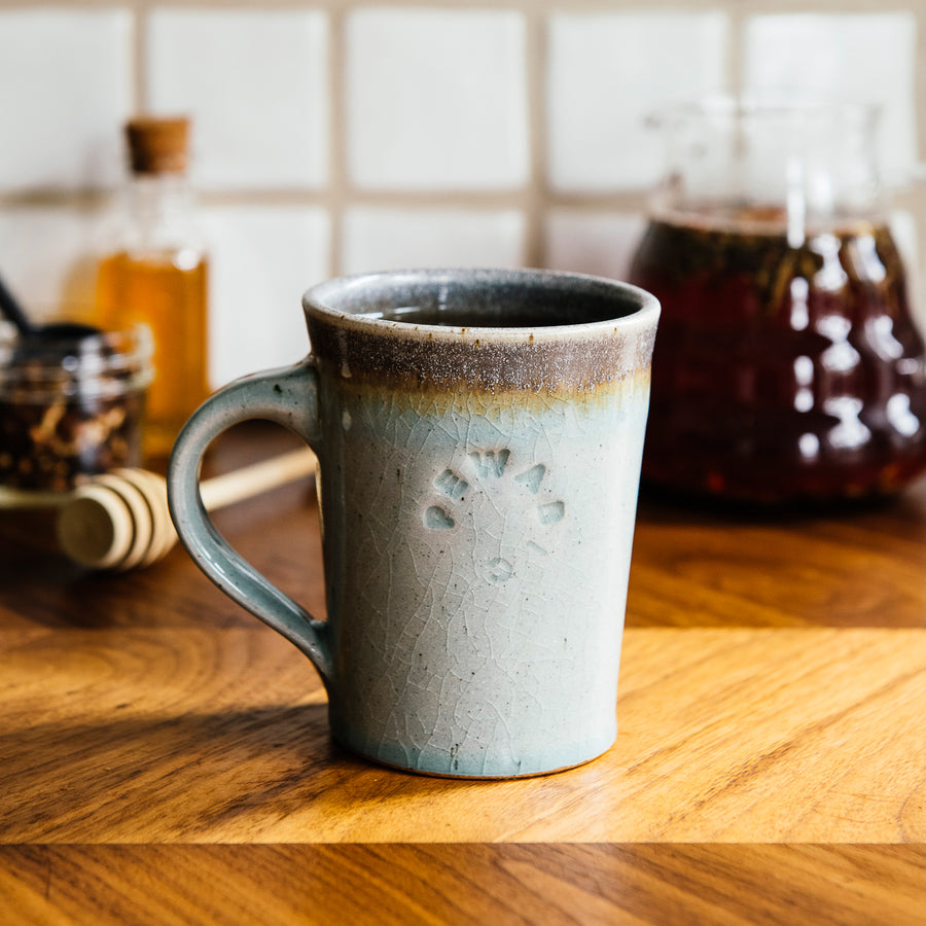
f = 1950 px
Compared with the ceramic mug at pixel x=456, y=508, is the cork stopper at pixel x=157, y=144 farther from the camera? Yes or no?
Yes.

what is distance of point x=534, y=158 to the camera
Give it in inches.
It's roughly 30.8 in from the lens.

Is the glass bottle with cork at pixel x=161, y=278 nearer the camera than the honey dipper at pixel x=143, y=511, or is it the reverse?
The honey dipper is in front.

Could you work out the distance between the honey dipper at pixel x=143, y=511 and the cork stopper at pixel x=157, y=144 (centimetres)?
Best guess: 17.9 cm.

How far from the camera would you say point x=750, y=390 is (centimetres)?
About 67.3 cm.

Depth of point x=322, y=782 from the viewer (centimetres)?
It's roughly 49.0 cm from the lens.

